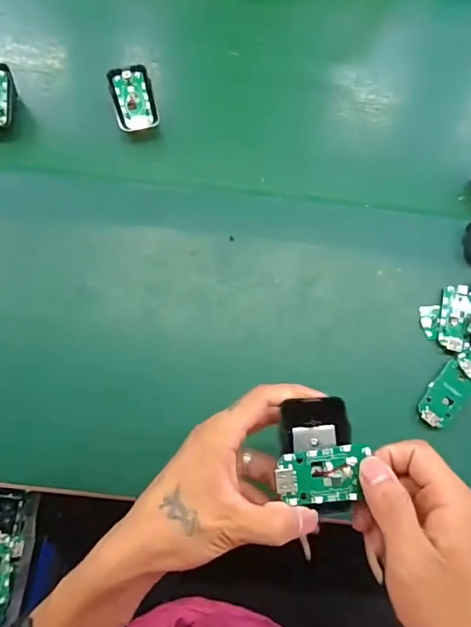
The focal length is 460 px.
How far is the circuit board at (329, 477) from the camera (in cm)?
28.2
